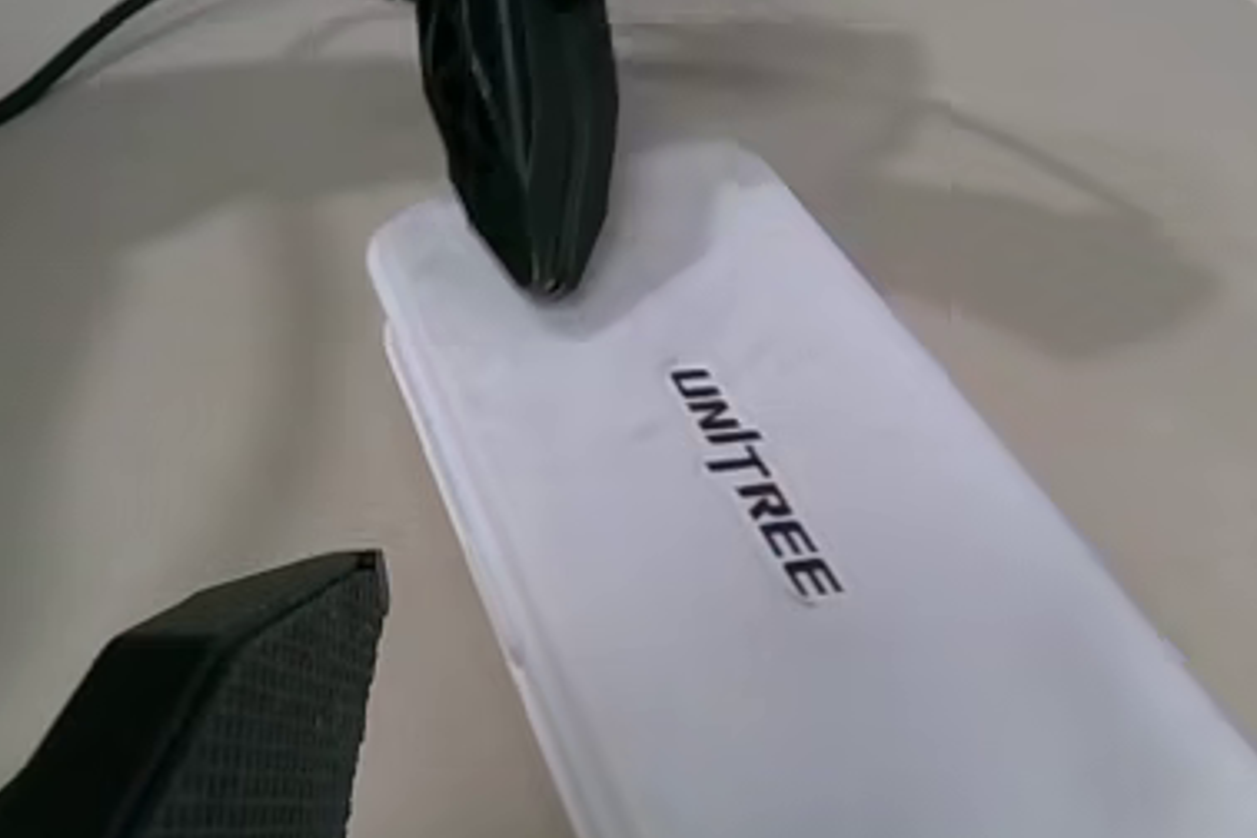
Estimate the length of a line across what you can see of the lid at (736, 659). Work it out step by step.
Physical size ≈ 8.8 cm
Opposite edges: (546, 752), (1052, 507)
Size in pixels = √((1052 − 546)² + (752 − 507)²) = 562 px
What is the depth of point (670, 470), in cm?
21.6
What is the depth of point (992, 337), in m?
0.29
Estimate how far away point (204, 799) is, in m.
0.07
